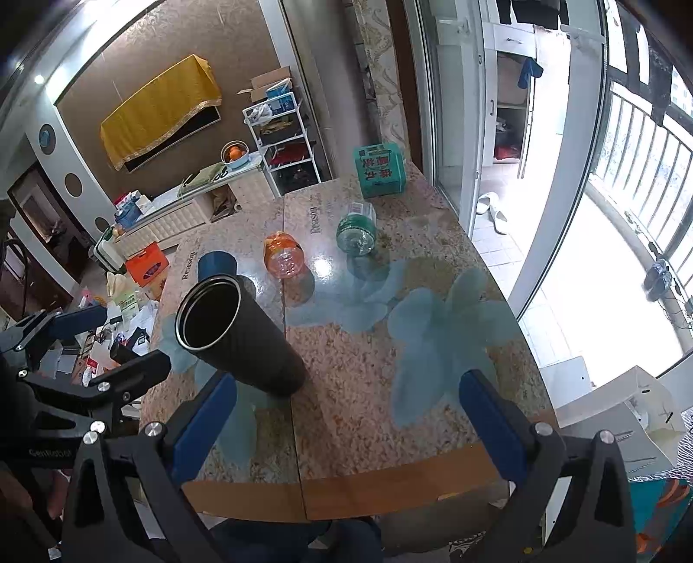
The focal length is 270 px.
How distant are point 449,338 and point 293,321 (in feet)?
0.738

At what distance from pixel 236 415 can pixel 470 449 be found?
0.305 m

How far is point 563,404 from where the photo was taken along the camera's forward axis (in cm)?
41.7

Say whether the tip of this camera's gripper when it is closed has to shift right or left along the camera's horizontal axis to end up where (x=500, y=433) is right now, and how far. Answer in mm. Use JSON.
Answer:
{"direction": "right", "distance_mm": 52}

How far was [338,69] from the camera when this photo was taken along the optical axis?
1088 millimetres

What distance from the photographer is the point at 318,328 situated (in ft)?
1.242

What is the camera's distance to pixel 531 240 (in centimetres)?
130.7

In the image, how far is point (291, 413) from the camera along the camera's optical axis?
313 millimetres

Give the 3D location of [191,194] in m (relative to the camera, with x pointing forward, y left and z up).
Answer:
(1.596, 1.154, 0.738)

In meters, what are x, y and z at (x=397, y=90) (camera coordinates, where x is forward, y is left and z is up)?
(1.115, -0.261, 1.119)

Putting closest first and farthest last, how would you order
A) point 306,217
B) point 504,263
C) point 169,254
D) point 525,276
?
1. point 306,217
2. point 525,276
3. point 504,263
4. point 169,254

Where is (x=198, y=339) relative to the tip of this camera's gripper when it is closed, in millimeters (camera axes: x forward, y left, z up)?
(94, 145, -5)

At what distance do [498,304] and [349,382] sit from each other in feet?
0.771

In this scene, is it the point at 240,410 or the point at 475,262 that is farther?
the point at 475,262

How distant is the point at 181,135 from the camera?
1487 mm

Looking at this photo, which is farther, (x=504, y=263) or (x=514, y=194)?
(x=514, y=194)

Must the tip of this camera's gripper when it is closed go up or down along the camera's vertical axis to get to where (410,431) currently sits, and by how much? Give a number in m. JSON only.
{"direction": "down", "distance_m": 0.121}

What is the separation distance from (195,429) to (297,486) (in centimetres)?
25.6

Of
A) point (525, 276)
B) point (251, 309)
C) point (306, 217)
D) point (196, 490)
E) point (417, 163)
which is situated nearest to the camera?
point (251, 309)

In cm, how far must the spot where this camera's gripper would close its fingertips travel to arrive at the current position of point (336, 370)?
21.6

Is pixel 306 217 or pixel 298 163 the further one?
pixel 298 163

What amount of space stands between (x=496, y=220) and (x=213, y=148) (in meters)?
2.097

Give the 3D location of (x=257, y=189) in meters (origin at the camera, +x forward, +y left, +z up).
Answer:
(1.671, 0.637, 0.738)

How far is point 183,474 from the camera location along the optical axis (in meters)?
0.060

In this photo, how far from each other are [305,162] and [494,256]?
136.0 cm

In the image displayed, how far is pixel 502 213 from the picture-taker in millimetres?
1412

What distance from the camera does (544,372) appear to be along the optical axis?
470 millimetres
